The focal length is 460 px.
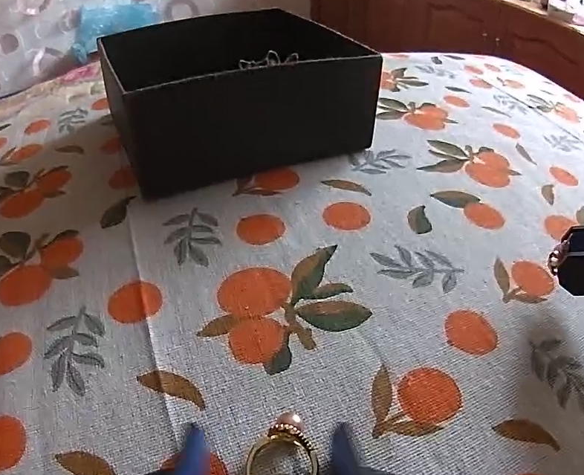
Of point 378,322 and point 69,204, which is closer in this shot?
point 378,322

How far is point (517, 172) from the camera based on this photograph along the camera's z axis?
25.0 cm

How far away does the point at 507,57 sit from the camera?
131.7 centimetres

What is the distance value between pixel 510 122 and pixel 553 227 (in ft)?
0.422

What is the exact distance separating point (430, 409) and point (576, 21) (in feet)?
4.894

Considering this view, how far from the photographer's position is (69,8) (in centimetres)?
165.0

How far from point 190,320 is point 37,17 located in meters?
2.030

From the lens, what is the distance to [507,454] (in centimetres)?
11.9

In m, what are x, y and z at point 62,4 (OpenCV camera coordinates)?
(-0.952, -1.058, 1.619)

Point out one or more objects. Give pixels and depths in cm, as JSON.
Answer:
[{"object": "orange-print bedspread", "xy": [417, 279], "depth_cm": 17.6}, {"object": "black open cardboard box", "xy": [240, 104], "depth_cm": 19.9}, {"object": "pink pearl", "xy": [290, 421], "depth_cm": 12.7}]

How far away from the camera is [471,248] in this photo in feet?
0.632

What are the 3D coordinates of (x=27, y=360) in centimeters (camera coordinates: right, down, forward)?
(-9.5, 4.1, 14.0)

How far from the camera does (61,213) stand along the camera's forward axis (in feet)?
0.673

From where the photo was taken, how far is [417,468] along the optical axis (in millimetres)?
116

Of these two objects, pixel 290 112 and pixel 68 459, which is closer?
pixel 68 459

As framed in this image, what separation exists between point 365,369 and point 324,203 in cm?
9.1

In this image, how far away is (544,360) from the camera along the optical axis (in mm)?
147

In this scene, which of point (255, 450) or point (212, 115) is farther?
point (212, 115)
